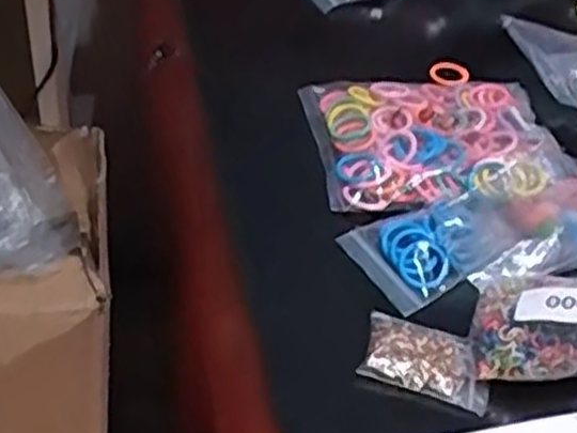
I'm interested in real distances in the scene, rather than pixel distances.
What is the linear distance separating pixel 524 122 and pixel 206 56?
253mm

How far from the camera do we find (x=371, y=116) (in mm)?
489

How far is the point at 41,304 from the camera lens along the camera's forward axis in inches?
26.70

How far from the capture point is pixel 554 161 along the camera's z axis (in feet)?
1.563

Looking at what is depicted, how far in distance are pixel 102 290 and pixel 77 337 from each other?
0.152 ft

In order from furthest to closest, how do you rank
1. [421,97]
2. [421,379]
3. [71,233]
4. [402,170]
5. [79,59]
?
[79,59]
[71,233]
[421,97]
[402,170]
[421,379]

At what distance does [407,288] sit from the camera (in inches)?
16.27

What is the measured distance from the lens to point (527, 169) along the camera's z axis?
470 mm

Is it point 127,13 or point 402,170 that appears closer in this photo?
point 402,170

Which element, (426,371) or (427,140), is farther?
(427,140)

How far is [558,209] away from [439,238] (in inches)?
3.09

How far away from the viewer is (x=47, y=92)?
819 mm

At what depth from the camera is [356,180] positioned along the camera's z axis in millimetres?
457

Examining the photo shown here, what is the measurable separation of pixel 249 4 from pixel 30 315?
31.3cm

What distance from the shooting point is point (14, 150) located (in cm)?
73.6

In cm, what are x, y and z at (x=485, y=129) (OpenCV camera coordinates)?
(11.7, -5.1, 49.8)

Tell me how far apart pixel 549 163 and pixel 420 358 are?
16.4cm

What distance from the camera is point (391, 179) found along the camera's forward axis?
0.455 m

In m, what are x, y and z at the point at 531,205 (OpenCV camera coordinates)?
(0.132, -0.005, 0.455)

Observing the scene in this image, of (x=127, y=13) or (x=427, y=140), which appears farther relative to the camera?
(x=127, y=13)

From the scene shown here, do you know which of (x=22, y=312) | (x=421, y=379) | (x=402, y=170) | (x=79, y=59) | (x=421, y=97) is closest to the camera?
(x=421, y=379)

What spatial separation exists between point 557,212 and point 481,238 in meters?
0.058

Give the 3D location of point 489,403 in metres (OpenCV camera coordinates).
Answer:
(0.091, 0.085, 0.368)
